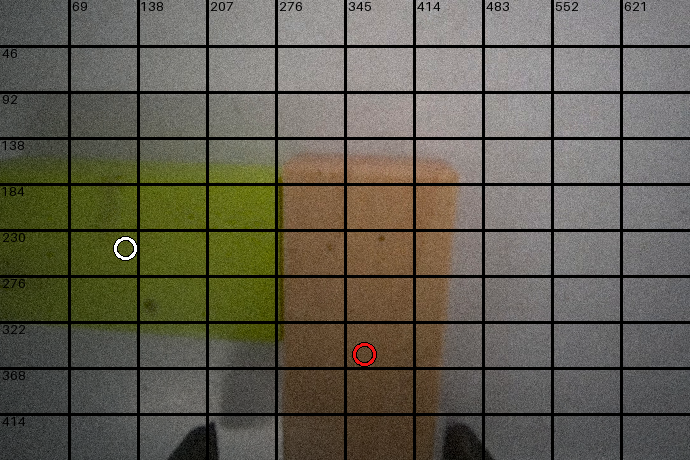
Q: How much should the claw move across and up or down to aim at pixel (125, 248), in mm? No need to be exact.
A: left 38 millimeters, up 47 millimeters
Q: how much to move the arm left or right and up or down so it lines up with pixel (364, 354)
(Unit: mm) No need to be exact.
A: right 6 millimeters, up 31 millimeters
